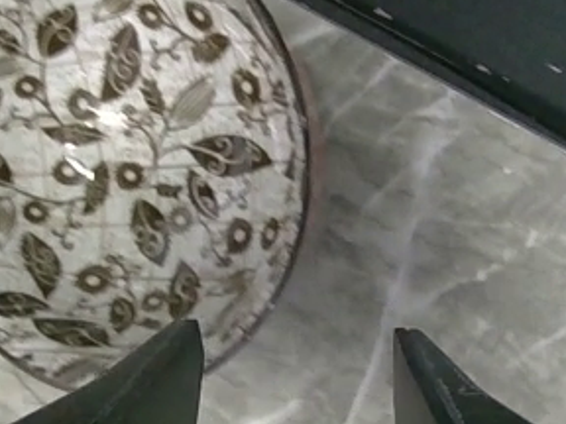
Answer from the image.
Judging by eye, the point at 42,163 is 23.3 cm from the camera.
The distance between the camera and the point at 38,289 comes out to 21.9 cm.
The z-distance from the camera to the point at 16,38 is 21.5 cm.
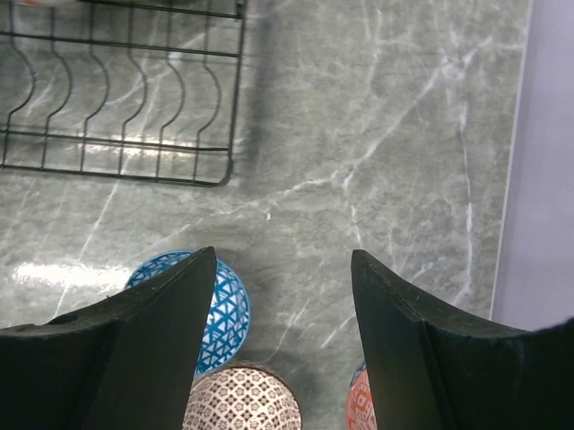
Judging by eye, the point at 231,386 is 32.7 cm from the camera.
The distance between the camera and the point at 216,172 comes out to 36.4 cm.
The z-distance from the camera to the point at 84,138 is 34.7 cm.
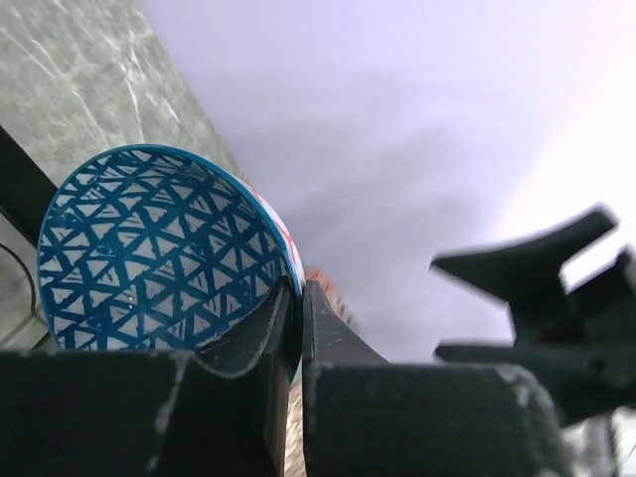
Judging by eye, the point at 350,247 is 61.7 cm from the camera.
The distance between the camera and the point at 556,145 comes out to 47.1 cm.
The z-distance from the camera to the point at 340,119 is 49.3 cm.
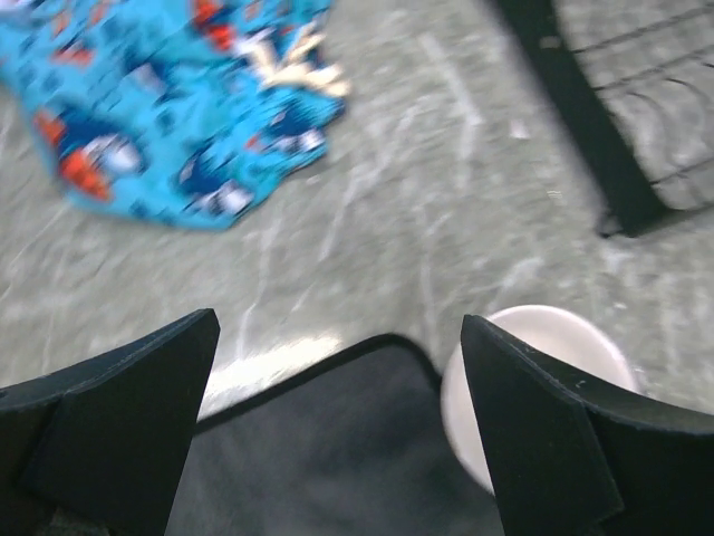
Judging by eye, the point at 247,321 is 32.4 cm from the camera.
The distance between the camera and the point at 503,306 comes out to 33.0 cm.
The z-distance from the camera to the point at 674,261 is 34.1 cm.
